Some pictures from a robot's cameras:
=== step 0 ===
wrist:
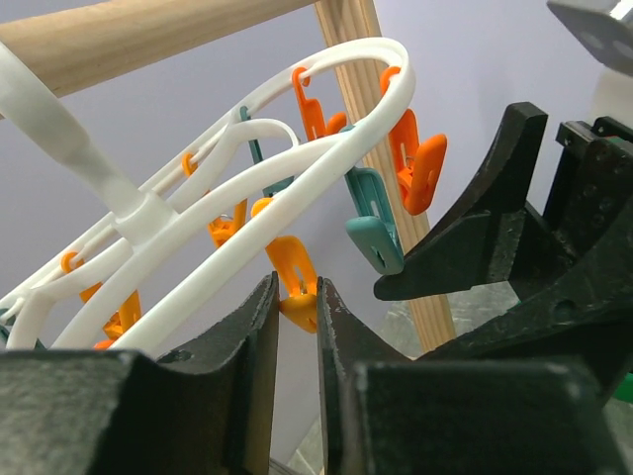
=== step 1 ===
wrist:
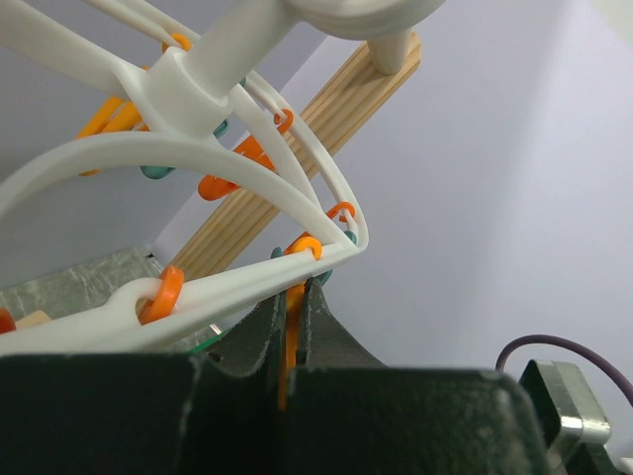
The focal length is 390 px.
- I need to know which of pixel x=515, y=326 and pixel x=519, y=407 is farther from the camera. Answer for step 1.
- Pixel x=515, y=326
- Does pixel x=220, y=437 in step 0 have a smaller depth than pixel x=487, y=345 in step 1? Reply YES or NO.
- YES
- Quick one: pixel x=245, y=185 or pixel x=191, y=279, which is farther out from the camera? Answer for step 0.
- Pixel x=245, y=185
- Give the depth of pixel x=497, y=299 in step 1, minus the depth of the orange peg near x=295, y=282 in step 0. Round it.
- 54cm
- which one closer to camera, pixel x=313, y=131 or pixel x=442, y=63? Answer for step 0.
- Pixel x=313, y=131
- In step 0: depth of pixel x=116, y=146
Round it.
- 40cm
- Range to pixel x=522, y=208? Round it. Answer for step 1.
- 66cm
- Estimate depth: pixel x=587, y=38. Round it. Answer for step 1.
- 59cm
